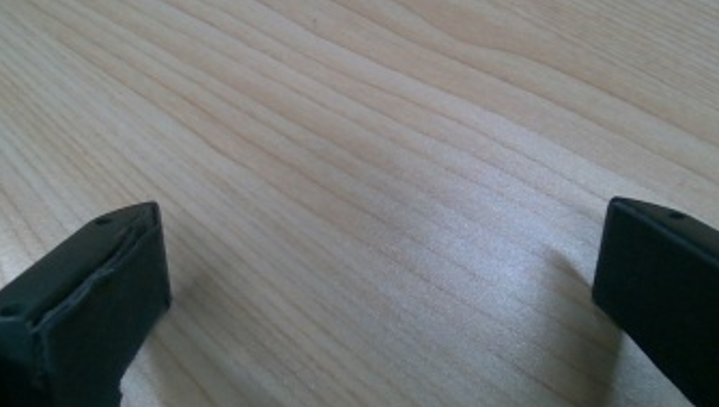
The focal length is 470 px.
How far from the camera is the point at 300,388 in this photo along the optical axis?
0.307 feet

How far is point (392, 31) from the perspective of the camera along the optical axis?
0.442 ft

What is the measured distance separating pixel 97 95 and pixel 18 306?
3.34 inches

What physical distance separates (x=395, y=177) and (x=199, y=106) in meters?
0.055

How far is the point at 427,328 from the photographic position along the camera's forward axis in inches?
3.93

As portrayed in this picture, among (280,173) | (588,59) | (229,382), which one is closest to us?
(229,382)

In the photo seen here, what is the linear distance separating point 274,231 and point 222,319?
0.072 feet

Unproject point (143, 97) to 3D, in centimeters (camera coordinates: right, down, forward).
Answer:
(-5.8, -2.8, 12.1)

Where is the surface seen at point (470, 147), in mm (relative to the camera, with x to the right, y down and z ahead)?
(28, -14, 119)

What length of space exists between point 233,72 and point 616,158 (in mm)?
103

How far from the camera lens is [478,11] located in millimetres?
139

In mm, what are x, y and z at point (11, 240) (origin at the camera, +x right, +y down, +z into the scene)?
(-79, 8, 103)

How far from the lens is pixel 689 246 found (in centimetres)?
6.9

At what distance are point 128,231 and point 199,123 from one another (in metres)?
0.053

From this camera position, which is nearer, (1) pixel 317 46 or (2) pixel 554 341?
(2) pixel 554 341

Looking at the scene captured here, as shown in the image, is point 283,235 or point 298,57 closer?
point 283,235

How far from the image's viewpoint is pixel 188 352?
0.095 meters

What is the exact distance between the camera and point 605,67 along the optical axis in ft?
0.434

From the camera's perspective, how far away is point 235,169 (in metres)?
0.113

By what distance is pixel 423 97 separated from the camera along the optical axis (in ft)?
0.410

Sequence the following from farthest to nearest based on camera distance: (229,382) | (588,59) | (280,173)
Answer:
(588,59) → (280,173) → (229,382)

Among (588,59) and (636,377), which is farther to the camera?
(588,59)

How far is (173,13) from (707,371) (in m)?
0.146
